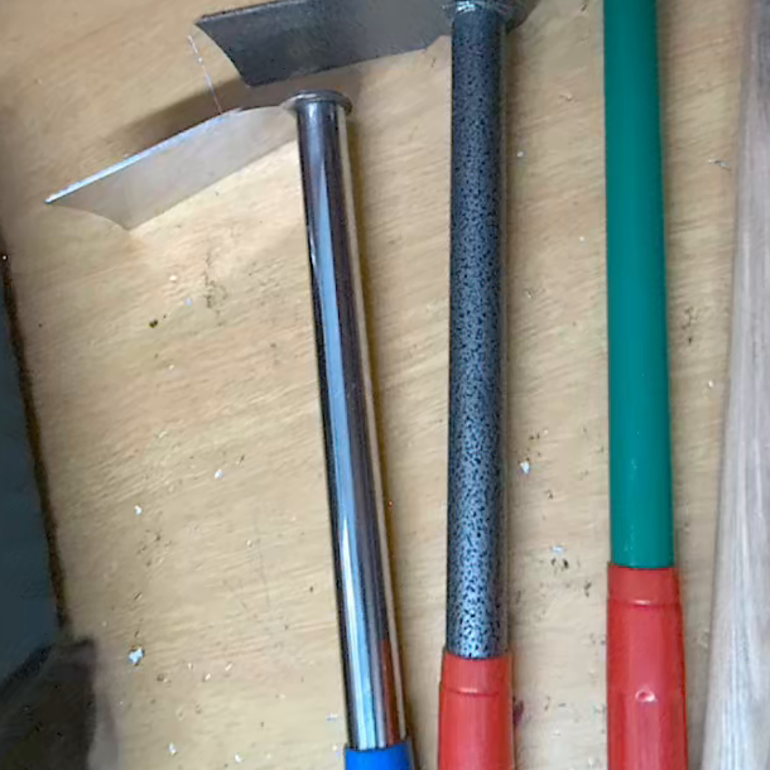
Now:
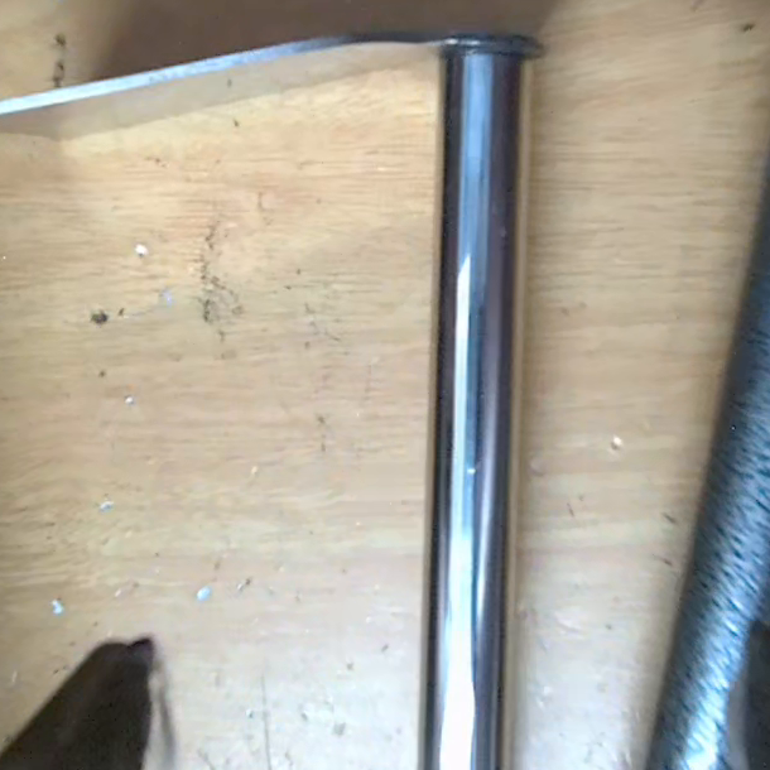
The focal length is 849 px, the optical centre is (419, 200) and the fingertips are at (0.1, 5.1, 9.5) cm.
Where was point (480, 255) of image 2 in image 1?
[321, 204]
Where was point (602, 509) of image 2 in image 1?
[427, 349]
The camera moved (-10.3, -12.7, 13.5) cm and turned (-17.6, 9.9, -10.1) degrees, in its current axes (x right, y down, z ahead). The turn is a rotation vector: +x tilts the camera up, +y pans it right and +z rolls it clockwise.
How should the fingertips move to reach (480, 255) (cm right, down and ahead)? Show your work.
In image 1: (321, 204)
Lens distortion: small
With the camera's turn undone = (321, 204) rotated by (17.6, -9.9, 10.1) degrees = (183, -102)
Parallax in y = -102 - 255 = -357 px
Pixels from centre = -102 - 200 = -302 px
Depth = (focal length * move down - pixels from centre * move ahead) / parallax = (849 * (-12.7) - (-302) * 13.5) / (-357) = (-10782.3 - (-4077)) / (-357) = -6705.3 / (-357) = 18.8 cm
Right of the camera = (x - centre x) * depth / focal length = (480 - 419) * 18.8 / 849 = 1.4 cm
Down from the camera = (y - centre y) * depth / focal length = (255 - 200) * 18.8 / 849 = 1.2 cm
Offset = (right, down, depth) - fingertips = (1.4, 1.2, 18.8) - (0.1, 5.1, 9.5) = (1.3, -3.9, 9.3) cm
Between the fingers? no
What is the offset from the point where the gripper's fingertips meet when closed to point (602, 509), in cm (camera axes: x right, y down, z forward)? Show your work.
In image 1: (427, 349)
Lens distortion: small
With the camera's turn undone = (427, 349) rotated by (17.6, -9.9, 10.1) degrees = (276, 73)
Parallax in y = 73 - 509 = -436 px
Pixels from centre = 73 - 200 = -127 px
Depth = (focal length * move down - pixels from centre * move ahead) / parallax = (849 * (-12.7) - (-127) * 13.5) / (-436) = (-10782.3 - (-1714.5)) / (-436) = -9067.8 / (-436) = 20.8 cm
Right of the camera: about 4.5 cm
Down from the camera: about 7.1 cm
Offset = (right, down, depth) - fingertips = (4.5, 7.1, 20.8) - (0.1, 5.1, 9.5) = (4.4, 2.0, 11.3) cm
Between the fingers? no
